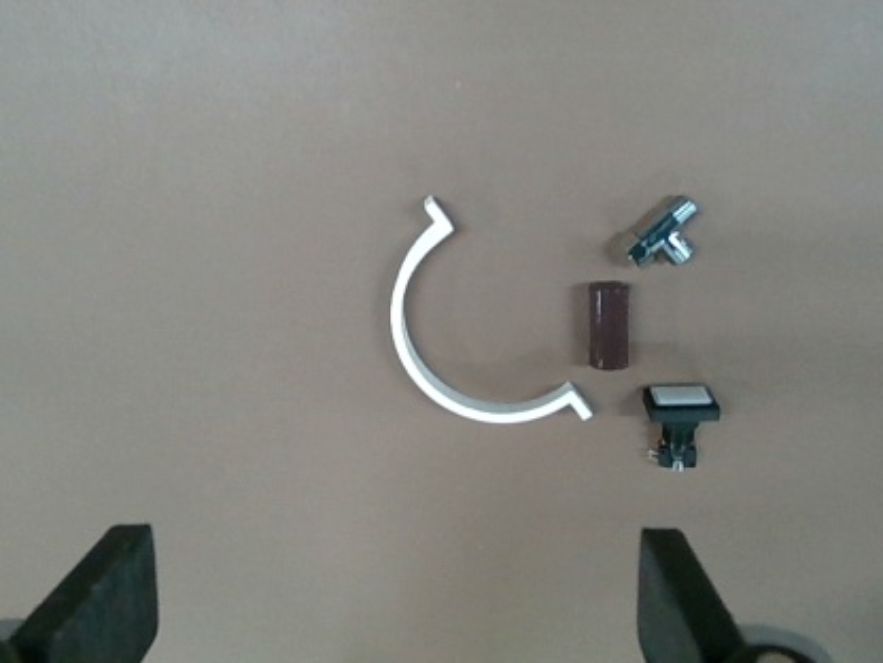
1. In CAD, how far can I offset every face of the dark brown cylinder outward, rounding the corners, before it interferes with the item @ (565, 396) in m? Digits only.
0.02
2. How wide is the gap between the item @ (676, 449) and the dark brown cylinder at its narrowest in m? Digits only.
0.03
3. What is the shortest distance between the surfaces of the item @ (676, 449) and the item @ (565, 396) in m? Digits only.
0.04
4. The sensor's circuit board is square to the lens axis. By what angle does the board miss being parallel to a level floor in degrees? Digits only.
16
